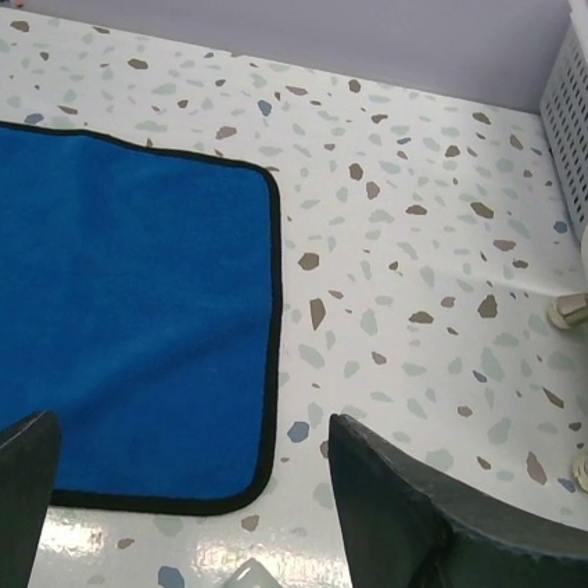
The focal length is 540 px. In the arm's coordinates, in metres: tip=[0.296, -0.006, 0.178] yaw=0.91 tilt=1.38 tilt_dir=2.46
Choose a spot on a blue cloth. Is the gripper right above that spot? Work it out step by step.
Blue cloth: at (85, 276)
Spot straight below the gripper: (168, 542)
Offset right in the picture: about -0.064 m
Offset up in the picture: about 0.167 m
Picture right, in the arm's axes = (cos(yaw), sin(yaw)) = (cos(0.91), sin(0.91)) = (0.614, 0.790)
Picture up, in the arm's axes = (-sin(yaw), cos(yaw)) = (-0.790, 0.614)
Move = offset right * picture right + offset up * picture up = -0.064 * (0.614, 0.790) + 0.167 * (-0.790, 0.614) = (-0.171, 0.052) m
New position = tip + move = (0.296, -0.006) + (-0.171, 0.052) = (0.125, 0.046) m
Distance to move = sqrt((-0.171)^2 + 0.052^2) = 0.179 m
Lined up (within 0.02 m)? 0.179 >= 0.02, so no
